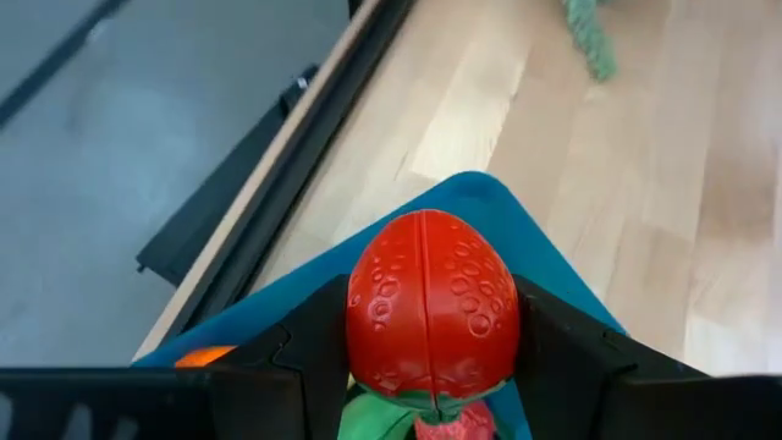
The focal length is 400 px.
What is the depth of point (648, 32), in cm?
31.8
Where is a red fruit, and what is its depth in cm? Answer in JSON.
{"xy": [433, 303], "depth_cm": 7.6}
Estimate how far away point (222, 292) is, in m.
0.205
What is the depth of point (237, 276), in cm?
20.9
